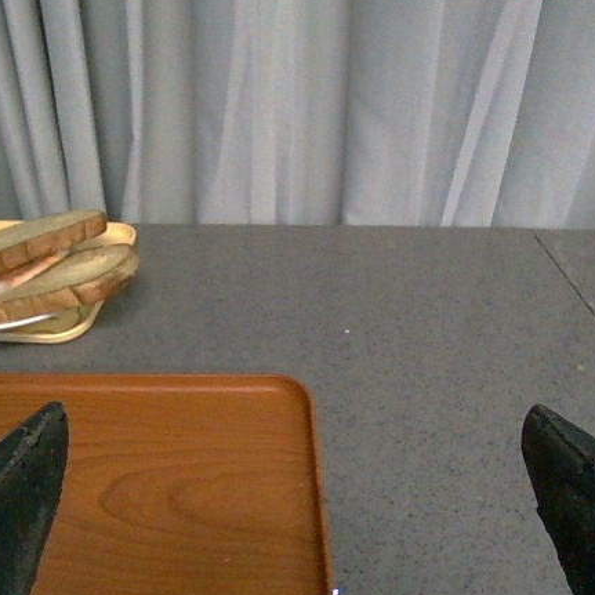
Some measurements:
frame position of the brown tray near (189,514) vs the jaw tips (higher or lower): lower
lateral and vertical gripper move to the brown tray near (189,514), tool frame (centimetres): left 4.7 / down 22.7
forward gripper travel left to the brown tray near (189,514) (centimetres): 15.8
